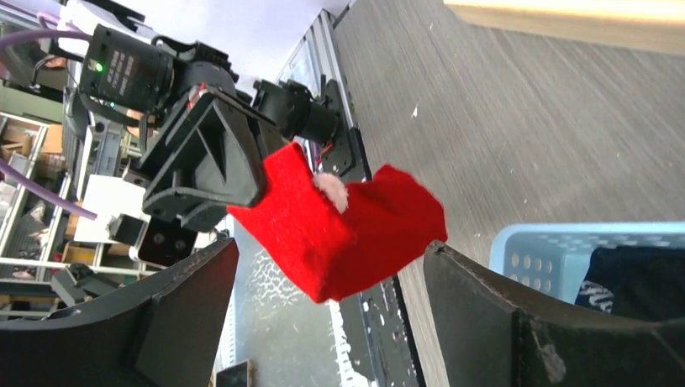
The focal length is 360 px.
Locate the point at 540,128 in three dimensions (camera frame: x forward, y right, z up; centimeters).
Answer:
(34.2, 18.4, 6.0)

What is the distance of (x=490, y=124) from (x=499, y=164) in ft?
0.157

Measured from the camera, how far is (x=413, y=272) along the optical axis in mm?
423

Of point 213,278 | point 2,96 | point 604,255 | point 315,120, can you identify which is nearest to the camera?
point 213,278

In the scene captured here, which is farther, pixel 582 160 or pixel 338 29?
pixel 338 29

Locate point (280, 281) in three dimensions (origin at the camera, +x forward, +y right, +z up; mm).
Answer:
(656, -113, -160)

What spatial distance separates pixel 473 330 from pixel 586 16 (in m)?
0.293

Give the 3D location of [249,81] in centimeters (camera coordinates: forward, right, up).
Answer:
(86.1, -22.1, 26.5)

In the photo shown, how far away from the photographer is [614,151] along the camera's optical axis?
0.950 ft

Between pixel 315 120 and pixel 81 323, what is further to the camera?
pixel 315 120

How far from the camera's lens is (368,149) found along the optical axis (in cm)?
54.3

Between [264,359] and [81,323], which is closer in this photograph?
[81,323]

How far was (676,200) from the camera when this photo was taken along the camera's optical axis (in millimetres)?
253

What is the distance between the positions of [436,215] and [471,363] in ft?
0.374

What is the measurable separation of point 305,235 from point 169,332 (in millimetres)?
95

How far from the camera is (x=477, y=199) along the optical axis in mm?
378

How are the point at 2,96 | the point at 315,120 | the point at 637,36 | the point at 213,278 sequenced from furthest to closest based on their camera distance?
1. the point at 2,96
2. the point at 315,120
3. the point at 637,36
4. the point at 213,278

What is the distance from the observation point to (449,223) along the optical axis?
0.399m

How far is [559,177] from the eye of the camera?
1.045 ft

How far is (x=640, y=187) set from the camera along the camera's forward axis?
0.271 m

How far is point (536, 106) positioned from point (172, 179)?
1.071 feet

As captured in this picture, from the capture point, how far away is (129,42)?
273 mm

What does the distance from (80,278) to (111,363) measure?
4.171 feet
